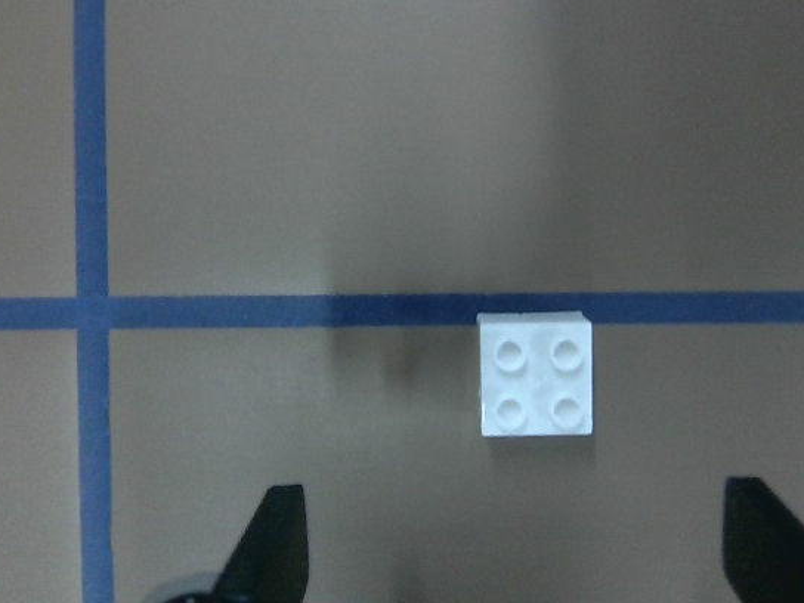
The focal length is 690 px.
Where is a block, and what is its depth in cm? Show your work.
Pixel: (535, 352)
Edges: (534, 314), (537, 435)
Span in the image = √((537 − 534)² + (435 − 314)²) = 121 px
Physical span ≈ 3.4 cm
Depth = focal length × physical span / span in the image = 690 × 3.4 / 121 = 19.4 cm
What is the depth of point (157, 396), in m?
0.211
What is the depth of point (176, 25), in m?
0.208
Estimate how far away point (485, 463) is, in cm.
21.3
